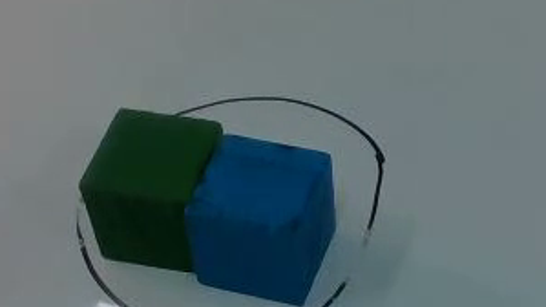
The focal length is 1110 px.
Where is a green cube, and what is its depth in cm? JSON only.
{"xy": [147, 167], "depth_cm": 48.0}
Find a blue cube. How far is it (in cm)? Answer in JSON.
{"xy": [260, 212], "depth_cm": 45.9}
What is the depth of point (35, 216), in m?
0.53
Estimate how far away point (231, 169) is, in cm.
47.6
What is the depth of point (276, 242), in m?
0.46
